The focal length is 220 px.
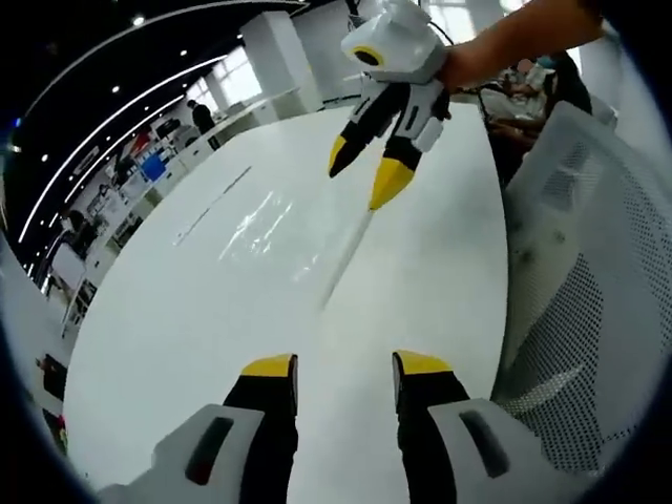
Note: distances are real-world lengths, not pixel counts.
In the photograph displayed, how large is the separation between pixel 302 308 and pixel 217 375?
0.475 feet

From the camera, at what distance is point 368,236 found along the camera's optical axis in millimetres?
260

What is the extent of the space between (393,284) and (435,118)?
153 mm

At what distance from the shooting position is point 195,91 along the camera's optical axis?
3298 millimetres

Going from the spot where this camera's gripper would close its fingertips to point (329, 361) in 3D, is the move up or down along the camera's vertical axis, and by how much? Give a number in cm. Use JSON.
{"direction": "down", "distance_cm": 4.9}

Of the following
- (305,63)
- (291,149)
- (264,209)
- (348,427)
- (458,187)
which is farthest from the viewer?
(305,63)

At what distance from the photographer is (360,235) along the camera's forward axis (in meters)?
0.266

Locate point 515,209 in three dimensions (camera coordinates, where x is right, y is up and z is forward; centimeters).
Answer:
(20.5, 5.1, 20.1)

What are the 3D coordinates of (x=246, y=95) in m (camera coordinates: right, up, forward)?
(-1.969, 3.243, 3.410)

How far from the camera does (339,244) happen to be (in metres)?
0.270

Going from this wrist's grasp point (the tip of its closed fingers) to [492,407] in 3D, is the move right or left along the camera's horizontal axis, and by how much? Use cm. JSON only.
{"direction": "right", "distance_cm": 5.2}

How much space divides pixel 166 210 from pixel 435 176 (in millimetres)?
1103

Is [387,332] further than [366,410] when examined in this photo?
Yes

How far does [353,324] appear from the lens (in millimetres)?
202

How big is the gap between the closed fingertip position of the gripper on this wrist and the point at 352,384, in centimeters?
7.7

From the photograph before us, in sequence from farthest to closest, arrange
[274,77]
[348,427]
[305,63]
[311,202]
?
[274,77]
[305,63]
[311,202]
[348,427]

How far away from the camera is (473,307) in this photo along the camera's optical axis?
0.552ft

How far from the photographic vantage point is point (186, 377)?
0.223 metres

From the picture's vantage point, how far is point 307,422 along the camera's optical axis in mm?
155

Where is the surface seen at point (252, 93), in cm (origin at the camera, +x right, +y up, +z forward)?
(-181.7, 322.5, 339.9)

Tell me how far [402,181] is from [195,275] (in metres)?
0.390

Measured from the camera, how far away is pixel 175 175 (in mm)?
1864

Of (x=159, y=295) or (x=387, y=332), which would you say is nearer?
(x=387, y=332)

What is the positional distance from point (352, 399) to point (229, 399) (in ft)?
0.430

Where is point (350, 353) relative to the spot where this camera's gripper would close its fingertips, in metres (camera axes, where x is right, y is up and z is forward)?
(0.010, -0.040, 0.061)

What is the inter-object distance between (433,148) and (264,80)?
456.1 cm

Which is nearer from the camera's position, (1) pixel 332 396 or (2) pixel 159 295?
(1) pixel 332 396
